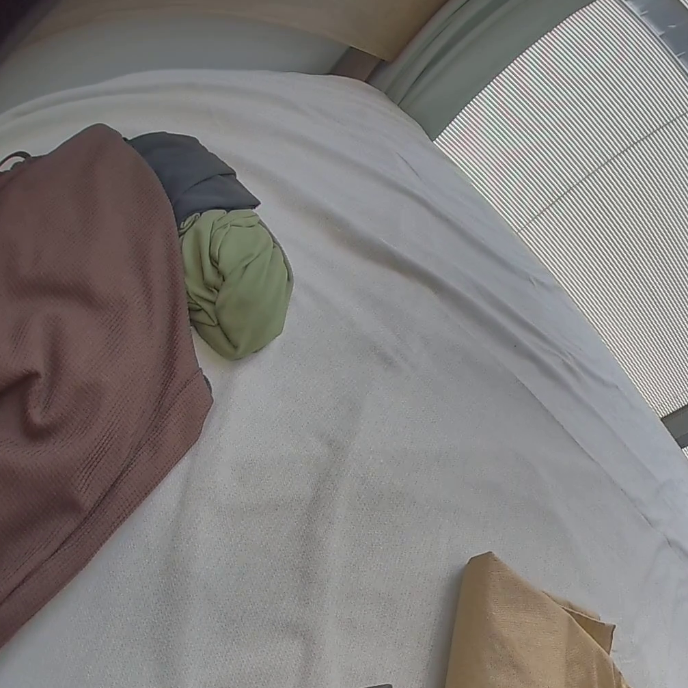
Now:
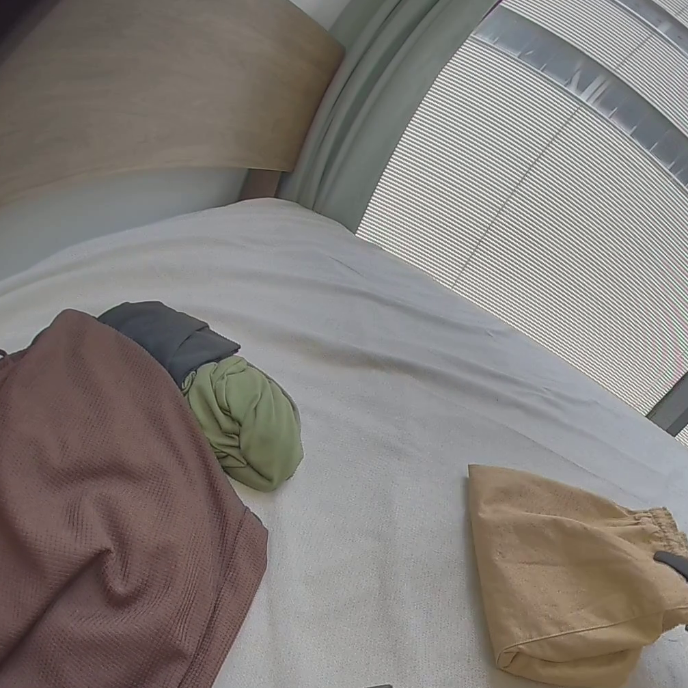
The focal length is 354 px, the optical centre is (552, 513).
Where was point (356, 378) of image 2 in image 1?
[373, 275]
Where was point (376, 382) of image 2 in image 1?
[393, 285]
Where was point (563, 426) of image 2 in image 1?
[575, 397]
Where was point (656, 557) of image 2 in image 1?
moved
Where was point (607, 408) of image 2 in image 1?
[625, 397]
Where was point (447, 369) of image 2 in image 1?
[474, 299]
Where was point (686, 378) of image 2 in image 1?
out of view
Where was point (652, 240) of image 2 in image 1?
out of view
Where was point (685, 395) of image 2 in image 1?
out of view
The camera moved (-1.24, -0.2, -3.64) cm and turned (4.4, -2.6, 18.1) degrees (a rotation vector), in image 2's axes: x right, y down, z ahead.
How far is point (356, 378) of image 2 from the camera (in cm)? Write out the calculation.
Same point in image 1: (373, 275)
Lens distortion: too large to triangulate
Estimated depth ≈ 38.6 cm
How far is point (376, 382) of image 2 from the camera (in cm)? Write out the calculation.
Same point in image 1: (393, 285)
Lens distortion: too large to triangulate
Estimated depth ≈ 40.4 cm
